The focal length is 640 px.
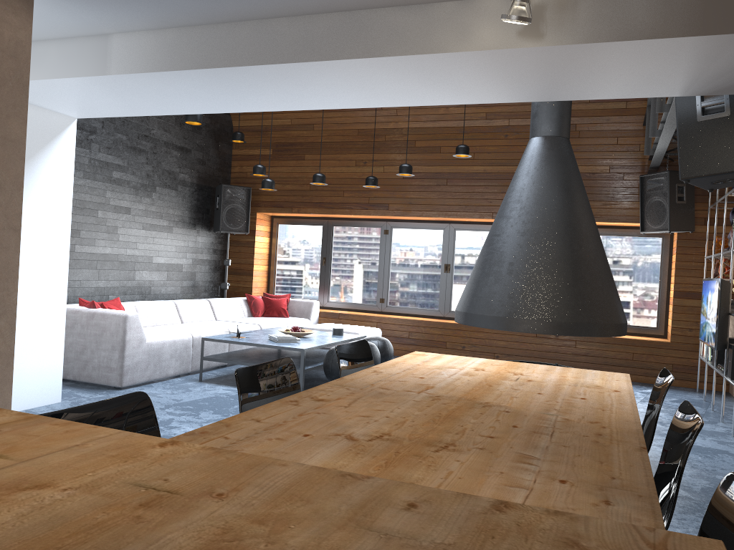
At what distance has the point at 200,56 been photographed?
11.5 feet

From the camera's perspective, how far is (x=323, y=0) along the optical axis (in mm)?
3087

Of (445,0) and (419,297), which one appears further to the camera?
(419,297)

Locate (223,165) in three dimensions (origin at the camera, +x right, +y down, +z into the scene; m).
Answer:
(-2.19, -1.66, 9.73)

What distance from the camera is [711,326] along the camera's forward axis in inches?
231

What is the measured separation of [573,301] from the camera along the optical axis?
4060 mm

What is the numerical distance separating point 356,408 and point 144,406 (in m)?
0.71

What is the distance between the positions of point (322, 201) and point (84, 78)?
5625 mm

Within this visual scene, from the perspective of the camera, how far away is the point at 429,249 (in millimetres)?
9260

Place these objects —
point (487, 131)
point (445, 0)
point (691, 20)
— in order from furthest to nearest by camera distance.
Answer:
point (487, 131)
point (445, 0)
point (691, 20)

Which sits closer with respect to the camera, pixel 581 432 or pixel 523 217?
pixel 581 432

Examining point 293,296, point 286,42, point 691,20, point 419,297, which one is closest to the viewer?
point 691,20

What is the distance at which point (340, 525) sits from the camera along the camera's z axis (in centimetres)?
67

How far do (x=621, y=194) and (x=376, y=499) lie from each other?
7922mm

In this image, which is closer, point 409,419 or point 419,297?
point 409,419

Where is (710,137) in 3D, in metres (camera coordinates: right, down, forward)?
(1.91, -0.75, 3.53)

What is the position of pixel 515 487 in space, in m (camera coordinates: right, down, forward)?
(0.34, 0.49, 1.44)

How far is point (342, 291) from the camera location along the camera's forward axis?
9.74 metres

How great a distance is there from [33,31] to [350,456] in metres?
3.48

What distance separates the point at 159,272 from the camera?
8481 mm

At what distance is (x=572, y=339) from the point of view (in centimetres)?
809

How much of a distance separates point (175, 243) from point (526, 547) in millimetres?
8604

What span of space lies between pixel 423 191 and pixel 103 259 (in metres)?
4.23
